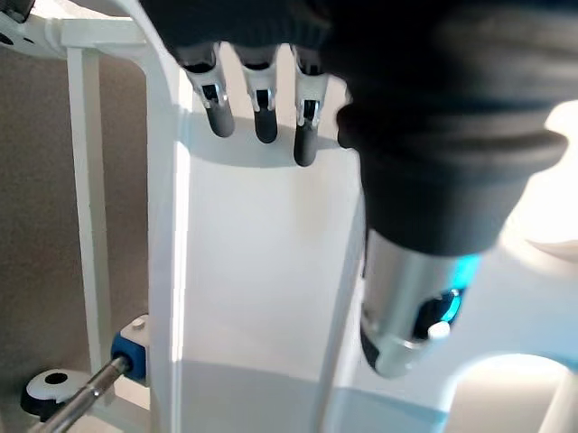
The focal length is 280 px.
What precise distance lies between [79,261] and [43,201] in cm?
13.0

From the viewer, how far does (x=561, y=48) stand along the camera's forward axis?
4.2 cm

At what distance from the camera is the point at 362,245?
0.605ft

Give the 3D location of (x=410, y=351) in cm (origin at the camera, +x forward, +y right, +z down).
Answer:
(8.4, 3.4, 3.5)

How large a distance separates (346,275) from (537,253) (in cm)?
10.5

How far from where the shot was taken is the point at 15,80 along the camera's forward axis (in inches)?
15.33

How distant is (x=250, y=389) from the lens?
0.244m

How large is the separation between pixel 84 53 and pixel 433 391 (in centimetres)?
49.0

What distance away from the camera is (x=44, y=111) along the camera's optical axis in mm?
432

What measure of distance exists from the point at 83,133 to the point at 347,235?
38.3cm

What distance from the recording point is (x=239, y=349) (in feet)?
0.779

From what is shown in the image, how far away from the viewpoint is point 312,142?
16.8 centimetres

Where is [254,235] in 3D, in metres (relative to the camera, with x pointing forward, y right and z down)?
(0.209, -0.030, 0.003)

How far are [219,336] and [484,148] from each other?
238 millimetres

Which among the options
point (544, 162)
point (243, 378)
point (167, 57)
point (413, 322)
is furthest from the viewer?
point (243, 378)

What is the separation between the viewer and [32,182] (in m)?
0.444

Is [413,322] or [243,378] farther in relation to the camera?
[243,378]

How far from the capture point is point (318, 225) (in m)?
0.192

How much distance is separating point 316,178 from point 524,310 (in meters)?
0.142

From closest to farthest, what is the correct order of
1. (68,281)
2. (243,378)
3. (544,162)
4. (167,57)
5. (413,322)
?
(544,162)
(413,322)
(167,57)
(243,378)
(68,281)

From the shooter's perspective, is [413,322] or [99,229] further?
[99,229]

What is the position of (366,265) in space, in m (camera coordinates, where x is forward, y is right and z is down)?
(0.081, 0.020, 0.010)

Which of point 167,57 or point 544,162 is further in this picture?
point 167,57
